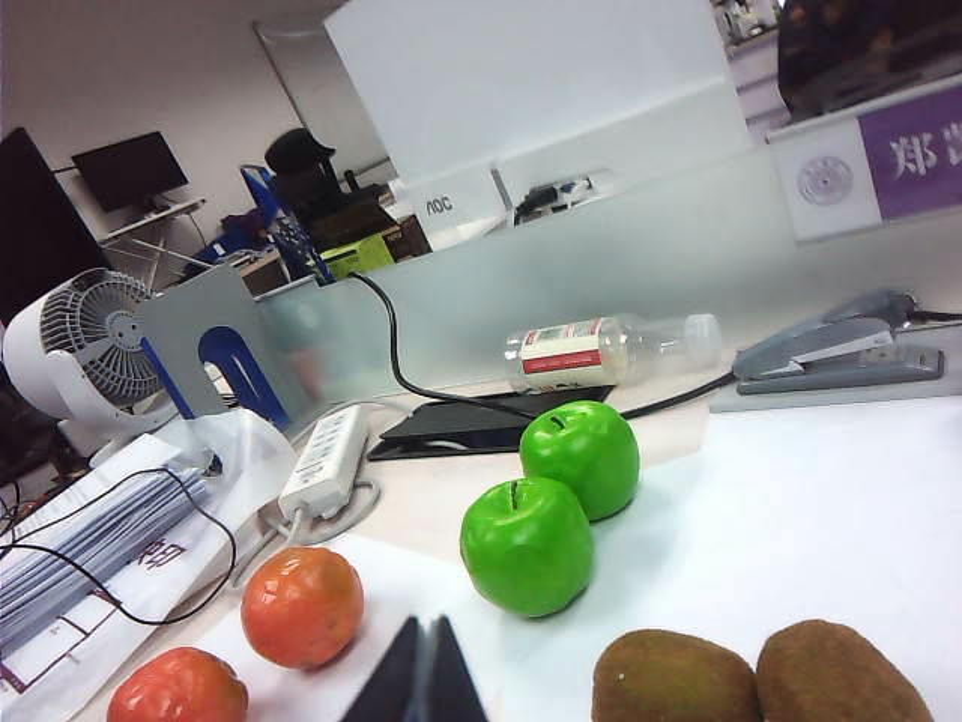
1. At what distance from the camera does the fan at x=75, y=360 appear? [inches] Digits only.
36.2
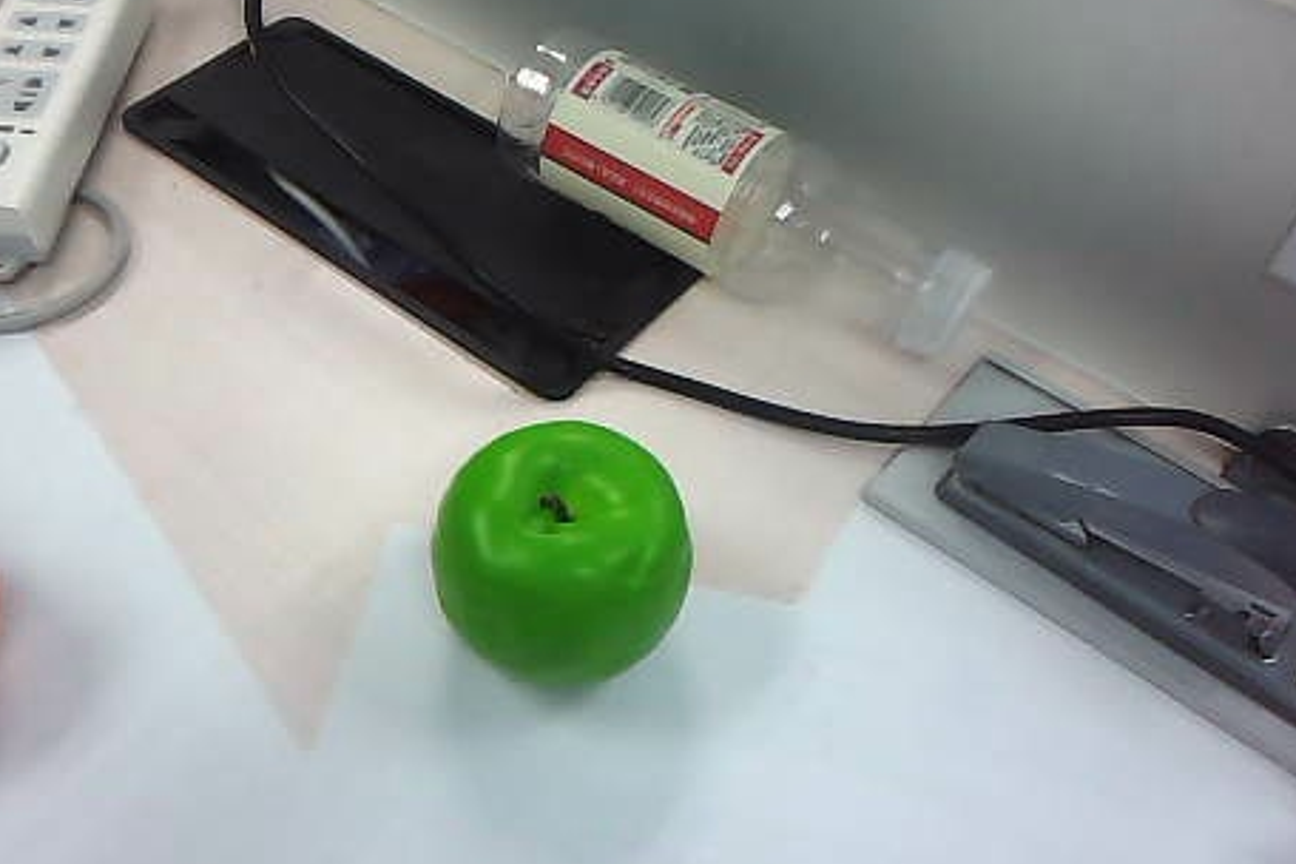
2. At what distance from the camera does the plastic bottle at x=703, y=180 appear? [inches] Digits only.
19.6
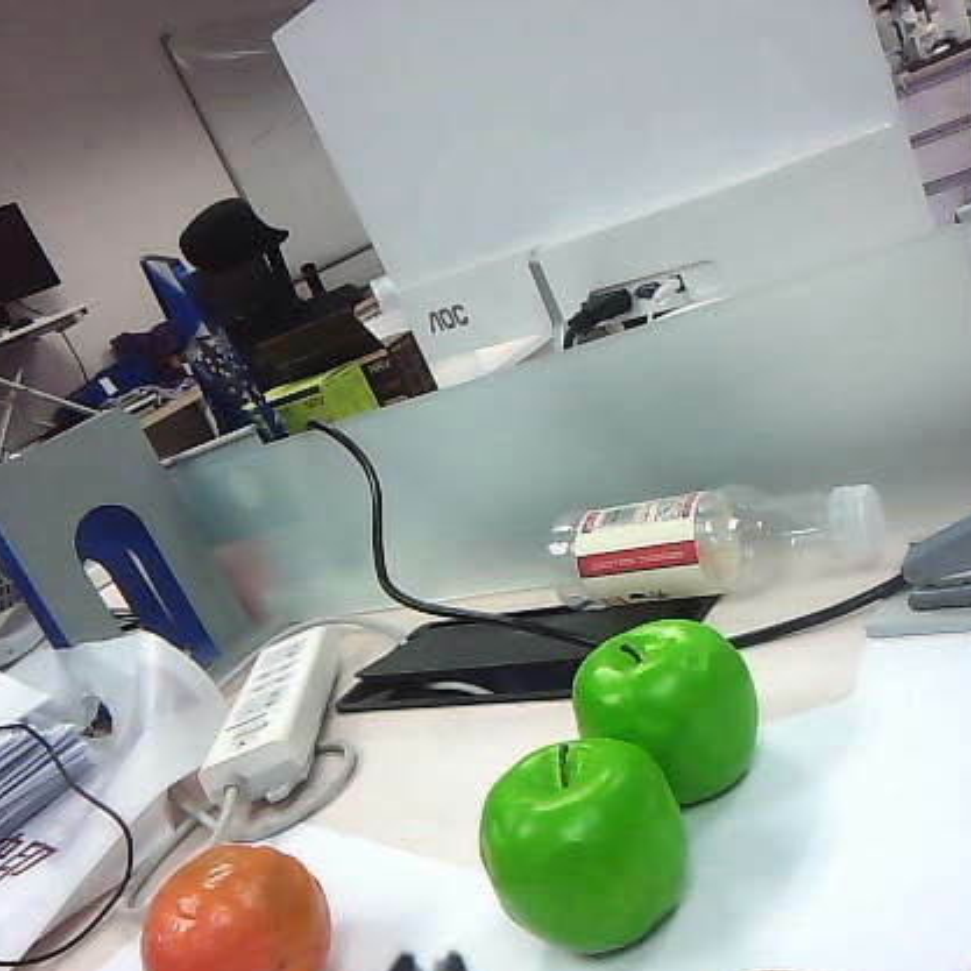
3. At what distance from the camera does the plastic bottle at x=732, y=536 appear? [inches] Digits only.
24.4
